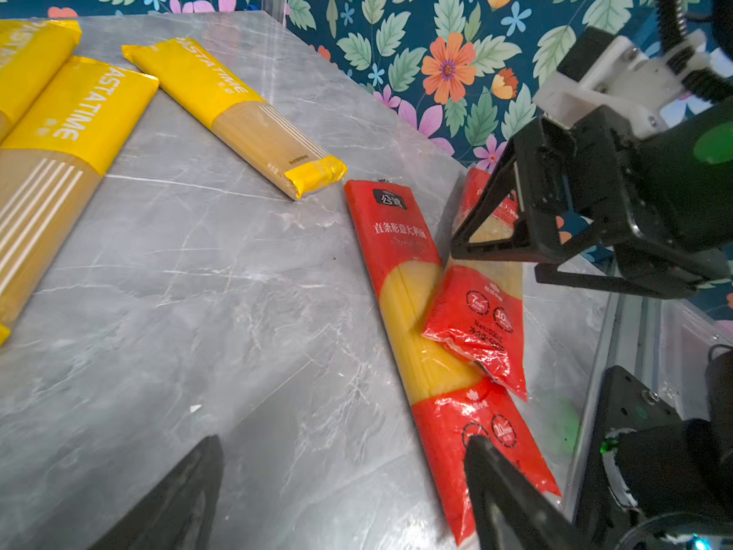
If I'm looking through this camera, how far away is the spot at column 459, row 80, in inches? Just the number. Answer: 19.3
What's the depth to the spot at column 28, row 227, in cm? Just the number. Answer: 18.8
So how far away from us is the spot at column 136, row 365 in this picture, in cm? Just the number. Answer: 18.9
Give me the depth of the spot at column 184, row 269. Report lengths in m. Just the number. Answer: 0.235
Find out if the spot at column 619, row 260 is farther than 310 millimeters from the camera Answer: No
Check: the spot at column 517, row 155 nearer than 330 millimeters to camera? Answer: Yes
